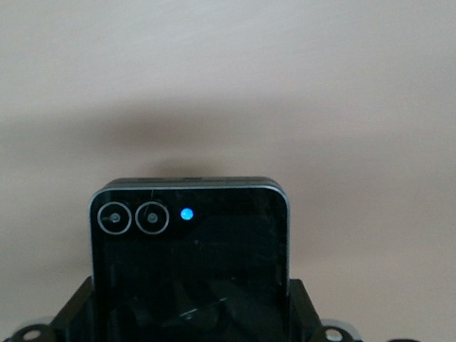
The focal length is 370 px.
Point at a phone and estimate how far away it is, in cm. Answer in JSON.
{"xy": [190, 250], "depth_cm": 13.6}
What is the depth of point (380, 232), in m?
0.26
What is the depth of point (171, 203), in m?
0.13
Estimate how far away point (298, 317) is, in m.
0.12
